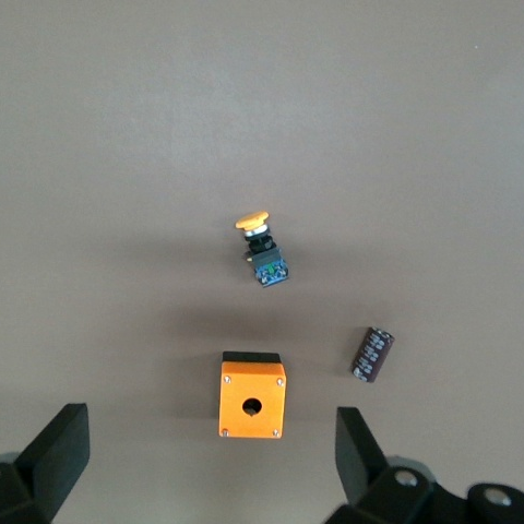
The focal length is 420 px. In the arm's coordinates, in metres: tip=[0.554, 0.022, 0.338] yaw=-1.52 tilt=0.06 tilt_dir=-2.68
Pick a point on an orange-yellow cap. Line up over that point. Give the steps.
Orange-yellow cap: pixel (252, 221)
Spot straight below the gripper: (225, 265)
Gap right in the image ≈ 0.031 m
Gap up in the image ≈ 0.055 m
Image right, in the arm's axes = (cos(yaw), sin(yaw)) = (cos(-1.52), sin(-1.52)) = (0.051, -0.999)
Image up, in the arm's axes = (-sin(yaw), cos(yaw)) = (0.999, 0.051)
Move = gap right × image right + gap up × image up = 0.031 × (0.051, -0.999) + 0.055 × (0.999, 0.051) = (0.057, -0.028) m
Target = tip + move = (0.554, 0.022) + (0.057, -0.028) = (0.611, -0.006) m
Length of the move = √(0.057² + (-0.028)²) = 0.064 m
Lined up already (within 0.02 m)? 0.064 ≥ 0.02, so no
